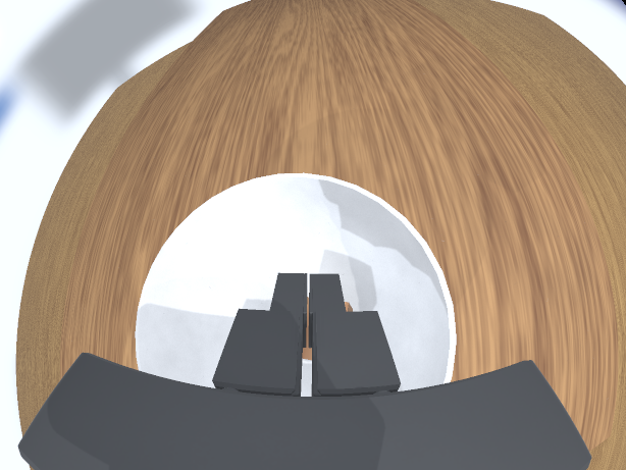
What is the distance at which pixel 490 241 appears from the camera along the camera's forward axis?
0.17 meters

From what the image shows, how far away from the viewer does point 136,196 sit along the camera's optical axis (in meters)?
0.30

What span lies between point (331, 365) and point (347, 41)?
47.8 centimetres

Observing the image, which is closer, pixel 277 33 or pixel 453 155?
pixel 453 155

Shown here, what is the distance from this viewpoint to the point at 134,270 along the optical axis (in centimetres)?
23.9

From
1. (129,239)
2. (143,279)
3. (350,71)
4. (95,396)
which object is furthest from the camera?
(350,71)

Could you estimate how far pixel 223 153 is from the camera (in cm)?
27.7

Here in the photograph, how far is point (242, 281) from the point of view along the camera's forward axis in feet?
0.61

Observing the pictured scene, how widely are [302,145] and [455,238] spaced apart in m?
0.17

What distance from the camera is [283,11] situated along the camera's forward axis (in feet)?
1.73

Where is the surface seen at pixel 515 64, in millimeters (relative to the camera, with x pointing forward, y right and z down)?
(1211, 1700, -1419)

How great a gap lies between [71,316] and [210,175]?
1.085 ft

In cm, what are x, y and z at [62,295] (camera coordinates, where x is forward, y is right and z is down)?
(130.7, -217.5, 51.7)

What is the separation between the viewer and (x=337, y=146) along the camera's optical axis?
23.9 centimetres

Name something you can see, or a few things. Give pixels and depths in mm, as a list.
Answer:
- bowl (293, 238): 179 mm

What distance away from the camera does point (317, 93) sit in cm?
28.6

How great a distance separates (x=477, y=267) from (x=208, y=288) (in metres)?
0.21

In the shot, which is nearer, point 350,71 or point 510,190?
point 510,190
